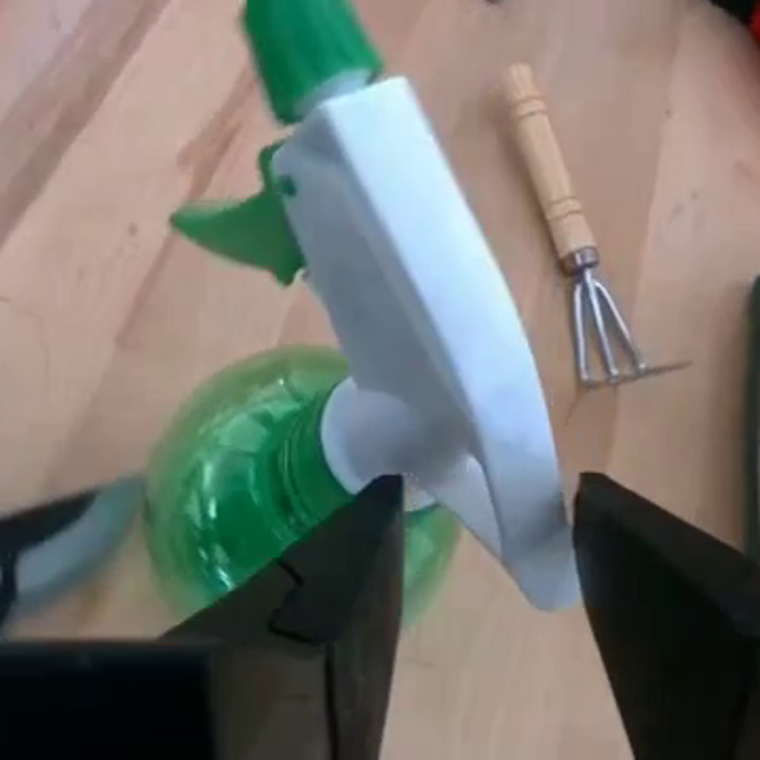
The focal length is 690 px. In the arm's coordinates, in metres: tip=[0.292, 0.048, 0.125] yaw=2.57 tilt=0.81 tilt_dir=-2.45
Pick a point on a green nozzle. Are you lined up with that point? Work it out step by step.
Green nozzle: at (305, 32)
Spot straight below the gripper: (484, 501)
Gap right in the picture: about -0.038 m
Gap up in the picture: about 0.048 m
Picture right, in the arm's axes = (cos(yaw), sin(yaw)) = (cos(2.57), sin(2.57)) = (-0.841, 0.541)
Picture up, in the arm's axes = (-sin(yaw), cos(yaw)) = (-0.541, -0.841)
Move = gap right * picture right + gap up * picture up = -0.038 * (-0.841, 0.541) + 0.048 * (-0.541, -0.841) = (0.006, -0.061) m
Goal = tip + move = (0.292, 0.048) + (0.006, -0.061) = (0.298, -0.013) m
Distance to move = sqrt(0.006^2 + (-0.061)^2) = 0.061 m
Lined up (within 0.02 m)? 0.061 >= 0.02, so no
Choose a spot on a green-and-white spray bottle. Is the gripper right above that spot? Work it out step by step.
Green-and-white spray bottle: at (450, 423)
Spot straight below the gripper: (484, 501)
Gap right in the picture: about -0.008 m
Gap up in the picture: about 0.009 m
Picture right, in the arm's axes = (cos(yaw), sin(yaw)) = (cos(2.57), sin(2.57)) = (-0.841, 0.541)
Picture up, in the arm's axes = (-sin(yaw), cos(yaw)) = (-0.541, -0.841)
Move = gap right * picture right + gap up * picture up = -0.008 * (-0.841, 0.541) + 0.009 * (-0.541, -0.841) = (0.002, -0.012) m
Goal = tip + move = (0.292, 0.048) + (0.002, -0.012) = (0.294, 0.036) m
Distance to move = sqrt(0.002^2 + (-0.012)^2) = 0.012 m
Lined up (within 0.02 m)? 0.012 < 0.02, so yes
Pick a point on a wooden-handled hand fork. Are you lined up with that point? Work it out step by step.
Wooden-handled hand fork: at (600, 330)
Spot straight below the gripper: (484, 501)
Gap right in the picture: about 0.114 m
Gap up in the picture: about 0.114 m
Picture right, in the arm's axes = (cos(yaw), sin(yaw)) = (cos(2.57), sin(2.57)) = (-0.841, 0.541)
Picture up, in the arm's axes = (-sin(yaw), cos(yaw)) = (-0.541, -0.841)
Move = gap right * picture right + gap up * picture up = 0.114 * (-0.841, 0.541) + 0.114 * (-0.541, -0.841) = (-0.158, -0.034) m
Goal = tip + move = (0.292, 0.048) + (-0.158, -0.034) = (0.134, 0.014) m
Distance to move = sqrt((-0.158)^2 + (-0.034)^2) = 0.162 m
Lined up (within 0.02 m)? 0.162 >= 0.02, so no
